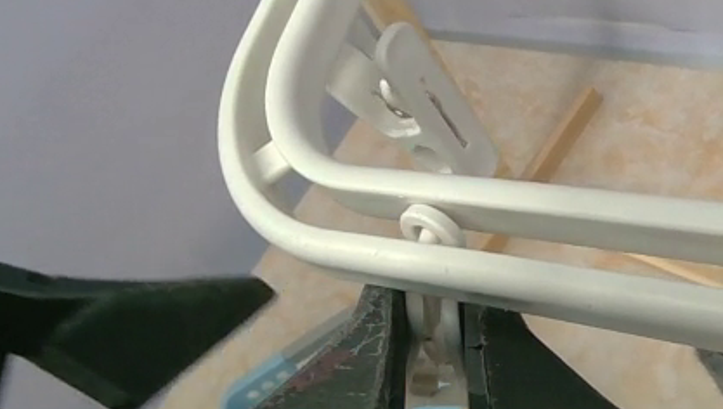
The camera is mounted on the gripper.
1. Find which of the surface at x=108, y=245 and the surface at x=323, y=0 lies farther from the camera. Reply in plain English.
Of the pair the surface at x=108, y=245 and the surface at x=323, y=0, the one farther out is the surface at x=108, y=245.
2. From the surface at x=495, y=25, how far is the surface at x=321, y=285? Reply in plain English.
Straight-line distance, the surface at x=495, y=25 to the surface at x=321, y=285: 35.5 cm.
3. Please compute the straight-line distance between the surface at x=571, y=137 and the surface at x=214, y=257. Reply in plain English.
The segment joining the surface at x=571, y=137 and the surface at x=214, y=257 has a length of 40.9 cm.
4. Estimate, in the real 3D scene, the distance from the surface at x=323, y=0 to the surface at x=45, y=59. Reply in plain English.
The real-world distance between the surface at x=323, y=0 and the surface at x=45, y=59 is approximately 60.0 cm.
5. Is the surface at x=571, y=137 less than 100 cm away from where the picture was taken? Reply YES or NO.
YES.
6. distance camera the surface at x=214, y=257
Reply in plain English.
The distance between the lens and the surface at x=214, y=257 is 85.0 cm.
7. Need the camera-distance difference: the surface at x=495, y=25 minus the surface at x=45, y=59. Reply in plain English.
Seen from the camera, the surface at x=495, y=25 lies further off than the surface at x=45, y=59 by about 15.6 cm.
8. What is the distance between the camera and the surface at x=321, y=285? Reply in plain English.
The range from the camera to the surface at x=321, y=285 is 76.0 cm.
